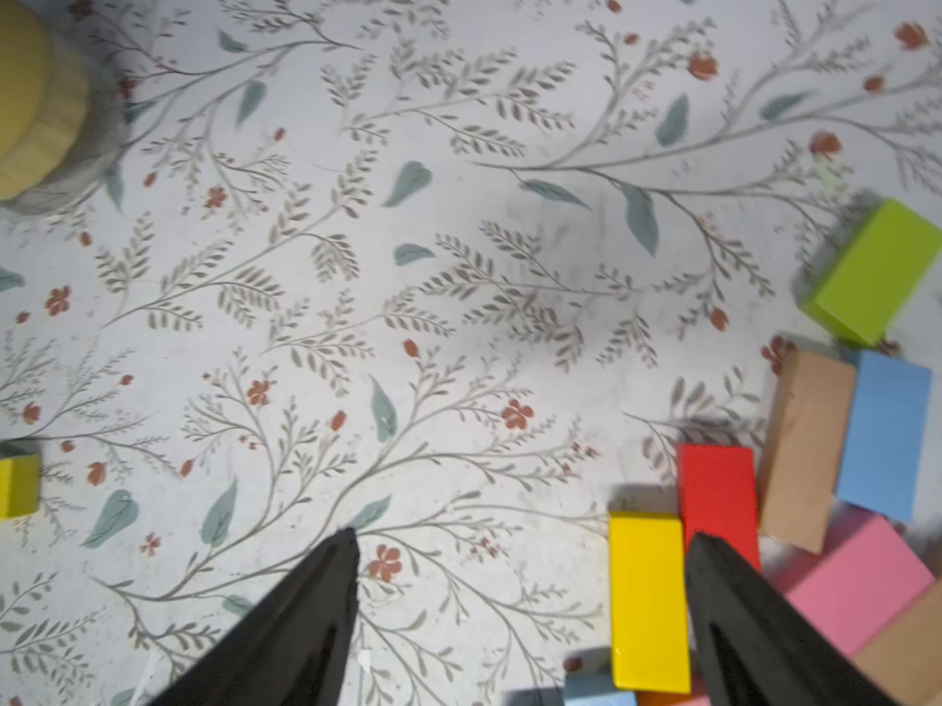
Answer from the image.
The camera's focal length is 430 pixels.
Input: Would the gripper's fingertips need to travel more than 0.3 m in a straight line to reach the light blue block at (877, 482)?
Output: nope
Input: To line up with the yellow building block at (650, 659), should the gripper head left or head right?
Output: right
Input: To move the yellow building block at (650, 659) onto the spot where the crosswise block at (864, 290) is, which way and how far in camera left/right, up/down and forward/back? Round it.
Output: right by 0.10 m; up by 0.14 m; forward by 0.02 m
